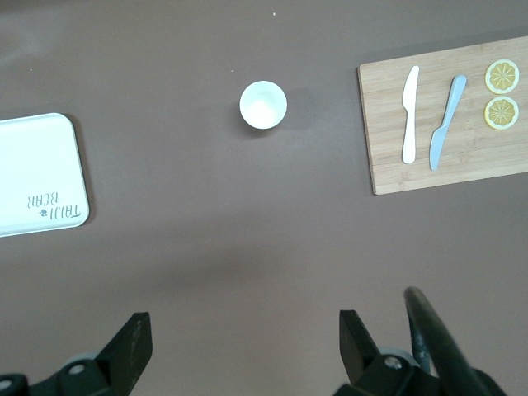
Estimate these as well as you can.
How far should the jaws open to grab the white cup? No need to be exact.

8 cm.

